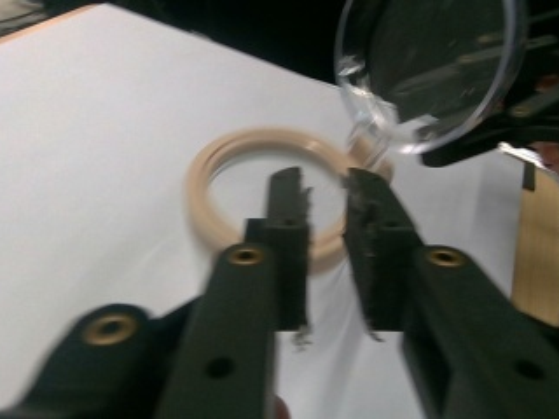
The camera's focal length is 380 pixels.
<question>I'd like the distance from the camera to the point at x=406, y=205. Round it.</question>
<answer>30 centimetres or so.</answer>
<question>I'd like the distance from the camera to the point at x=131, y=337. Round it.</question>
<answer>6 centimetres or so.</answer>
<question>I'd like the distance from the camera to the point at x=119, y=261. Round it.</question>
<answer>24 centimetres or so.</answer>
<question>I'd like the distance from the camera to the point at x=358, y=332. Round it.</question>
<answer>22 centimetres or so.</answer>
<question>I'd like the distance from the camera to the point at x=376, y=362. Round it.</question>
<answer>21 centimetres or so.</answer>
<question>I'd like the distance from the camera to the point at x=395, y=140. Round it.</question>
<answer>16 centimetres or so.</answer>
